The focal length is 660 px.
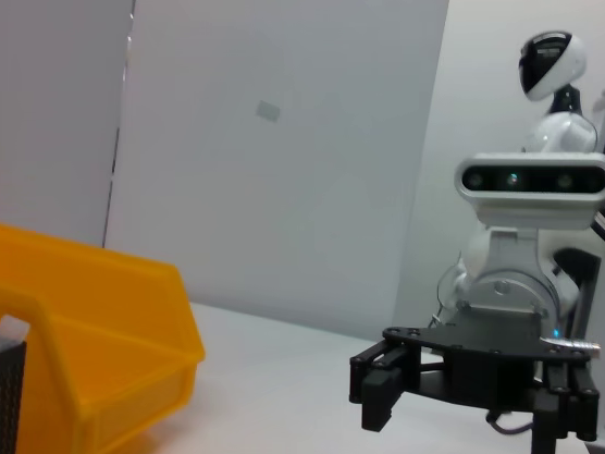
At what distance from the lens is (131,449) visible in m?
0.46

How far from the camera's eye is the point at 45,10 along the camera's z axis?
2.343 ft

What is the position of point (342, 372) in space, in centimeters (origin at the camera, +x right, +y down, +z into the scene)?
(4.1, 15.0, 68.5)

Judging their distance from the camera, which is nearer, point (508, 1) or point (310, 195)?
point (310, 195)

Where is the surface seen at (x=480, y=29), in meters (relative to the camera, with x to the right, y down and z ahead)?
(0.667, -0.740, 2.488)

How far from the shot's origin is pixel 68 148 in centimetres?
80.7

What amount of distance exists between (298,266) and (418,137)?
227 mm

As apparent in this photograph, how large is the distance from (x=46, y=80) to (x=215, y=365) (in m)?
0.37

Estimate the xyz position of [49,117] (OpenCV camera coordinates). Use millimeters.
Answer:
(-286, -125, 757)

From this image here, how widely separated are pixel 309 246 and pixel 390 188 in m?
0.13

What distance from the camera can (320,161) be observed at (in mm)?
853

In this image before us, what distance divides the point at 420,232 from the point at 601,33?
0.97m

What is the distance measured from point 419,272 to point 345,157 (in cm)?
184.8

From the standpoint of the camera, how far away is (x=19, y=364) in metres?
0.33

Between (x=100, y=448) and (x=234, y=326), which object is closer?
(x=100, y=448)

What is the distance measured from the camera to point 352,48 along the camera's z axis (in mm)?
828

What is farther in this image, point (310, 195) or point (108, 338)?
point (310, 195)

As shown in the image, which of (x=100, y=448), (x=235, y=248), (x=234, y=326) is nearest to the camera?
(x=100, y=448)

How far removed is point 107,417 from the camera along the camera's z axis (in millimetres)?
382

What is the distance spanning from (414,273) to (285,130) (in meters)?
1.86

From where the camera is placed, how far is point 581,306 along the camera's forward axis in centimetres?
196.9

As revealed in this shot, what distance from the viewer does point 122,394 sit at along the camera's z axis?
1.296ft

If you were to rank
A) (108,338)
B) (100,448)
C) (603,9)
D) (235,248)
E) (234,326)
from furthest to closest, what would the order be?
(603,9), (235,248), (234,326), (108,338), (100,448)
